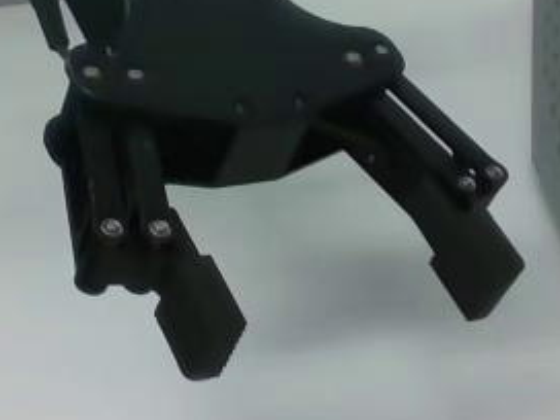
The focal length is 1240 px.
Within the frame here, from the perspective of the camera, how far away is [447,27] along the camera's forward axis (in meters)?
0.614

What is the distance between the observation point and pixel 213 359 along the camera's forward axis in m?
0.266

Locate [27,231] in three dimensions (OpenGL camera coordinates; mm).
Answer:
(-99, -9, -487)

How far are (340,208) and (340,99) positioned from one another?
18.7 centimetres

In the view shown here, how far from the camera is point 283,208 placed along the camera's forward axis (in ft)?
1.600

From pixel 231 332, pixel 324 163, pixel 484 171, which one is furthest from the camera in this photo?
pixel 324 163

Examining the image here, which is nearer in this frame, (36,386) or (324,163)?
(36,386)

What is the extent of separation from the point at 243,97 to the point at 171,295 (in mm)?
50

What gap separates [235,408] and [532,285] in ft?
0.376

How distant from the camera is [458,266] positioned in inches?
12.21

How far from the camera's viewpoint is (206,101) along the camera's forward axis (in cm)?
28.4

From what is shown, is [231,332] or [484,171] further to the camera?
[484,171]

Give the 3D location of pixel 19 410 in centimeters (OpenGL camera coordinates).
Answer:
(-8.3, -6.4, -39.8)

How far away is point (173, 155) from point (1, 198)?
0.780 ft

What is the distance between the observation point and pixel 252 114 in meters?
0.287

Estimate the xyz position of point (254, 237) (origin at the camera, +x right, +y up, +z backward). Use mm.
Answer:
(-10, -11, -473)

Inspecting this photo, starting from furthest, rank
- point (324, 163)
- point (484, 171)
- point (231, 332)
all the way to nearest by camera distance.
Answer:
point (324, 163), point (484, 171), point (231, 332)

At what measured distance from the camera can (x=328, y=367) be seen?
0.405 meters

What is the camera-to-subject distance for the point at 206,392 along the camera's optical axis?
0.400 metres

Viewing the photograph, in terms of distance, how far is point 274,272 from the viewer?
45.2 cm

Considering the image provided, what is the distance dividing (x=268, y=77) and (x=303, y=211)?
19.4 centimetres
